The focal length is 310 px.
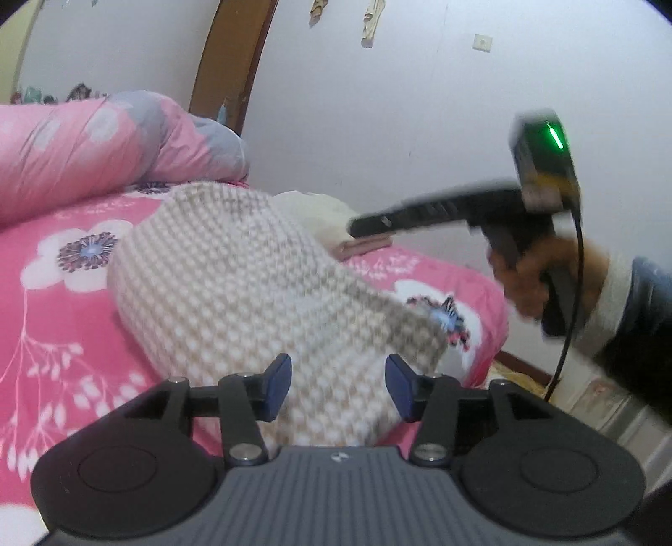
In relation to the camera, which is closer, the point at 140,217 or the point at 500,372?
the point at 140,217

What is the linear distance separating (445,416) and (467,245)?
57.30 inches

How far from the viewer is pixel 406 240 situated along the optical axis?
1.547 m

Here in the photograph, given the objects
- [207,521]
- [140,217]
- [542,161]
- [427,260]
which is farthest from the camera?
[427,260]

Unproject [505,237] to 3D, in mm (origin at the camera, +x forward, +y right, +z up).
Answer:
(206, 125, 36)

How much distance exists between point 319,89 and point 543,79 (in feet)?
4.047

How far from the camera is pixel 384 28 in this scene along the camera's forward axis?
1.235 metres

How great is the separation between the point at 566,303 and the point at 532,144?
12.1 cm

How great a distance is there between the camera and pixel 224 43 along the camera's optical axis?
1909 millimetres

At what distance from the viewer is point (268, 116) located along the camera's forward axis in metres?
1.854

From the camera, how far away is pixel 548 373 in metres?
1.227

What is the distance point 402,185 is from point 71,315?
1.468 metres

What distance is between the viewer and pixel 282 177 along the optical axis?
1907 millimetres

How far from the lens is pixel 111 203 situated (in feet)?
1.871

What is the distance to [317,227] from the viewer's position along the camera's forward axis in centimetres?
56.4

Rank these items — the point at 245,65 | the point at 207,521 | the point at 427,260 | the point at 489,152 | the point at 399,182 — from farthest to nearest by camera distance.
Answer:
1. the point at 245,65
2. the point at 399,182
3. the point at 489,152
4. the point at 427,260
5. the point at 207,521

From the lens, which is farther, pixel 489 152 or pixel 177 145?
pixel 489 152

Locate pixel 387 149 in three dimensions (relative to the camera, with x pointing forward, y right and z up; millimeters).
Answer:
(1460, 255, 688)

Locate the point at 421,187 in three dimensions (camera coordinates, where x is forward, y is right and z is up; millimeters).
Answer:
(1421, 406, 476)

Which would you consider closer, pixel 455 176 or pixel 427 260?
pixel 427 260

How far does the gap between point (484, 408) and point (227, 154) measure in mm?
1083

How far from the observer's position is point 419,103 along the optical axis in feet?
4.230

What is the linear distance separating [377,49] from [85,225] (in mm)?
1582
